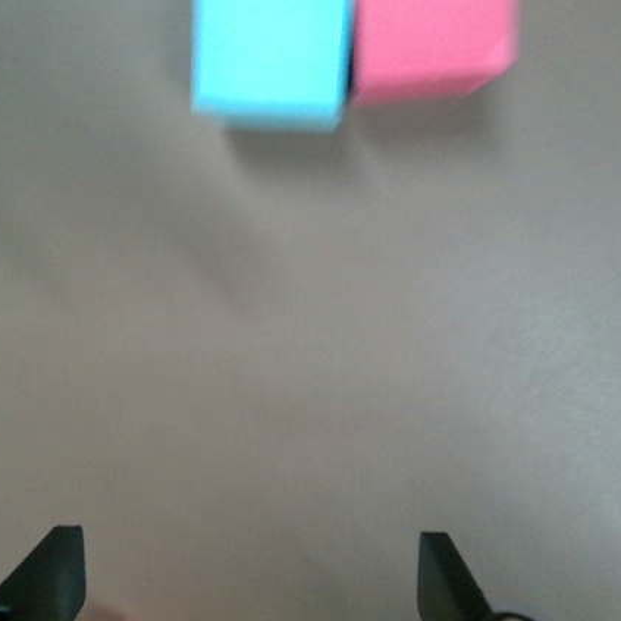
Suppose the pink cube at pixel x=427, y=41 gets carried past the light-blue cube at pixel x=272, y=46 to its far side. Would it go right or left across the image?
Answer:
Left
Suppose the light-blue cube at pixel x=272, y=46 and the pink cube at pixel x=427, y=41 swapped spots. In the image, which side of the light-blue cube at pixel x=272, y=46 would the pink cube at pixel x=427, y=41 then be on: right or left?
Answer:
Left
